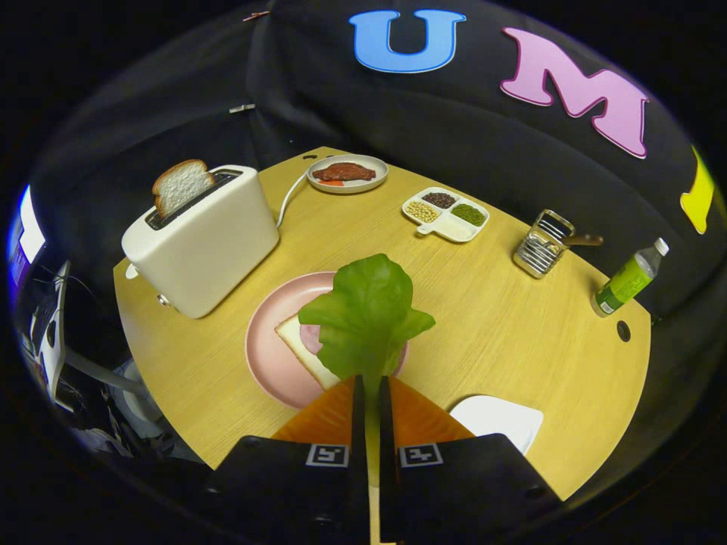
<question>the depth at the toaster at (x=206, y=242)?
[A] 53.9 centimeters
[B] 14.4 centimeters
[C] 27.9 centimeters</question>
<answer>C</answer>
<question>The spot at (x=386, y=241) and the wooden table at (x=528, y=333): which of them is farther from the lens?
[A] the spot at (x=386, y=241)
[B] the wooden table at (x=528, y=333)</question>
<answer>A</answer>
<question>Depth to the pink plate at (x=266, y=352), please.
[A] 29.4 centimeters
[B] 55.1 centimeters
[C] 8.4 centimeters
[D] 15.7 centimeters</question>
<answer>A</answer>
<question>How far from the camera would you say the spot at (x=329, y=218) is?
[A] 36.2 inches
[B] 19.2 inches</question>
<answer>B</answer>
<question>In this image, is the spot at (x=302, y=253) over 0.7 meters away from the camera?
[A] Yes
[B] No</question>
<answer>B</answer>
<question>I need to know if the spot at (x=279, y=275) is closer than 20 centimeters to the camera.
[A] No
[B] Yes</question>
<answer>A</answer>
